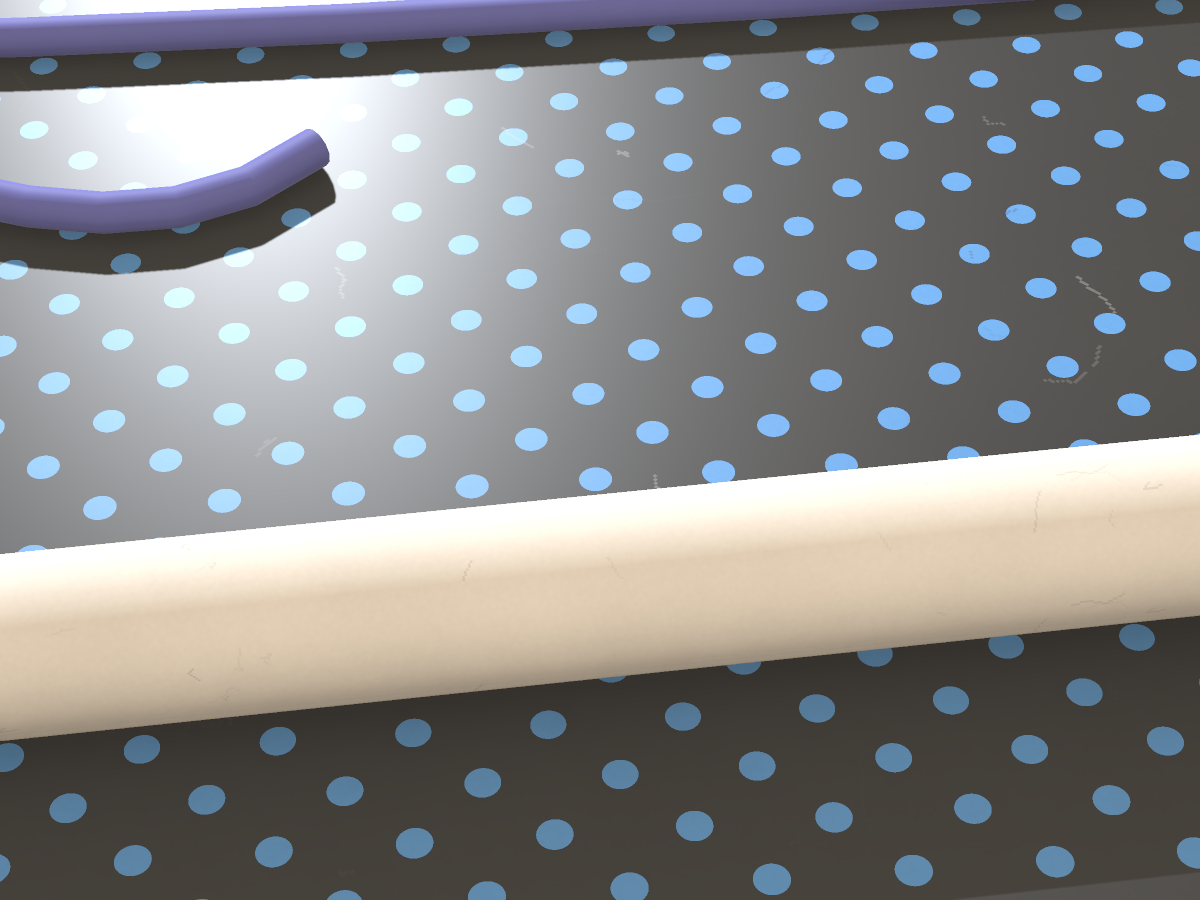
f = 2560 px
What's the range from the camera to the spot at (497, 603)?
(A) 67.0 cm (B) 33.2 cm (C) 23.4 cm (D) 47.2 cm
B
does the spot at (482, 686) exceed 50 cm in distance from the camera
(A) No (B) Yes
A
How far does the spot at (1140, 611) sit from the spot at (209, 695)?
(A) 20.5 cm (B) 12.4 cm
B
